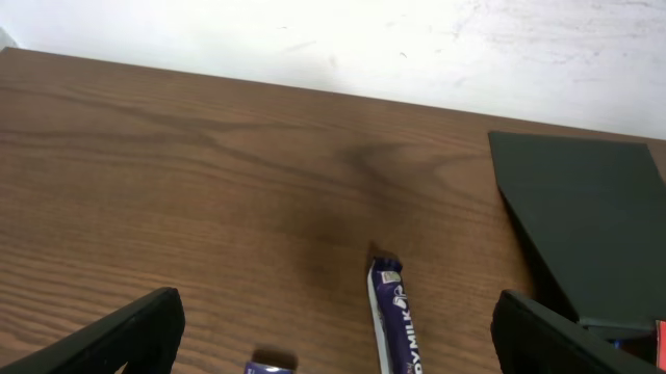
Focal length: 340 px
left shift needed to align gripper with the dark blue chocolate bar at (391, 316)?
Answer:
No.
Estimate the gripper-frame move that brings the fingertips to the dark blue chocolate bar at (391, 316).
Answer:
0.049 metres to the right, 0.156 metres down and 0.142 metres forward.
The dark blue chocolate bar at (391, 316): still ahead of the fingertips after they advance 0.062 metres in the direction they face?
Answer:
Yes.
